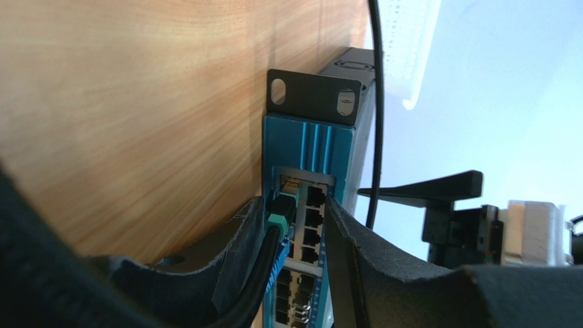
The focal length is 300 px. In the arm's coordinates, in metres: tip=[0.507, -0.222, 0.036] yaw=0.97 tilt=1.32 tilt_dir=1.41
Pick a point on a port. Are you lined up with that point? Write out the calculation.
Port: at (310, 233)
Spot straight below the gripper: (294, 204)
Offset right in the image ≈ 0.000 m
Offset up in the image ≈ -0.017 m
Image right, in the arm's axes = (cos(yaw), sin(yaw)) = (cos(0.97), sin(0.97)) = (0.565, 0.825)
Image up, in the arm's axes = (-sin(yaw), cos(yaw)) = (-0.825, 0.565)
Move = offset right * image right + offset up * image up = 0.000 * (0.565, 0.825) + (-0.017) * (-0.825, 0.565) = (0.014, -0.010) m
Target = tip + move = (0.507, -0.222) + (0.014, -0.010) = (0.521, -0.232) m
Length of the move = sqrt(0.014^2 + (-0.010)^2) = 0.017 m
Lined up (within 0.02 m)? 0.017 < 0.02, so yes
